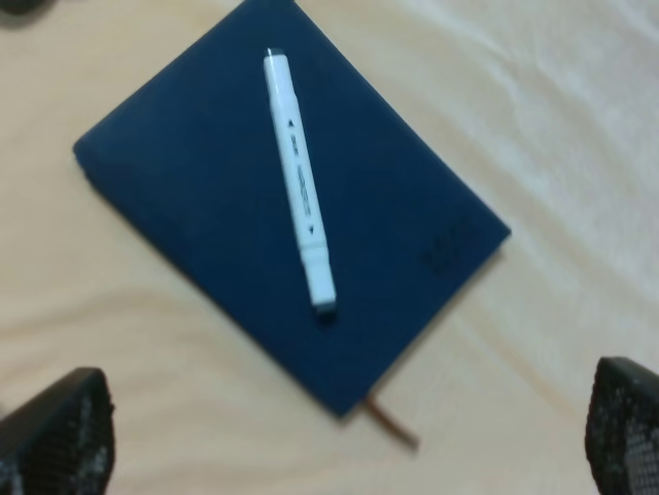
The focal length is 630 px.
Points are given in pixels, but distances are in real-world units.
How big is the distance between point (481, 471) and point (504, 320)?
91 mm

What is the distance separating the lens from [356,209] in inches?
14.27

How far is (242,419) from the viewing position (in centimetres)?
35.0

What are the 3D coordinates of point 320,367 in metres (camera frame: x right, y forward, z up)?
(-0.006, 0.349, -0.066)

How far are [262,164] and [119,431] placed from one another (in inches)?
6.41

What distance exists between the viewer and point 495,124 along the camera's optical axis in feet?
1.337

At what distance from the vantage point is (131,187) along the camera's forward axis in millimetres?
342

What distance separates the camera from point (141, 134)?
1.128ft

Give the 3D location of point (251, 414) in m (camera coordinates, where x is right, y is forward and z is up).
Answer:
(-0.044, 0.351, -0.092)

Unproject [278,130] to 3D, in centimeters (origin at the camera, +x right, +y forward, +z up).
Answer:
(-2.9, 34.6, 6.5)

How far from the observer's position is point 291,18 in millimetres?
367

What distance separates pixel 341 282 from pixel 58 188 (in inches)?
6.41

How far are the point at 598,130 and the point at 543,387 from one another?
0.175m

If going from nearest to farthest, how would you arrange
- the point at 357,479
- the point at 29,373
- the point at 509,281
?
the point at 29,373
the point at 357,479
the point at 509,281

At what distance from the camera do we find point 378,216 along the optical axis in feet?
1.197

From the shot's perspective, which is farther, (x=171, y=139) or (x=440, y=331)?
(x=440, y=331)

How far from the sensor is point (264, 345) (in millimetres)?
348

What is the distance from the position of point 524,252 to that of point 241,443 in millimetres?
209

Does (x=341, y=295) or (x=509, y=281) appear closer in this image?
(x=341, y=295)

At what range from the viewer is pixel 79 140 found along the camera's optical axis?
33.8 centimetres

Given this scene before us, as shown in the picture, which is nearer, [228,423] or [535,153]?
[228,423]

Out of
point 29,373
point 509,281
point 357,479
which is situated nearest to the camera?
point 29,373

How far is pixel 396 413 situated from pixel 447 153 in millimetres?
163
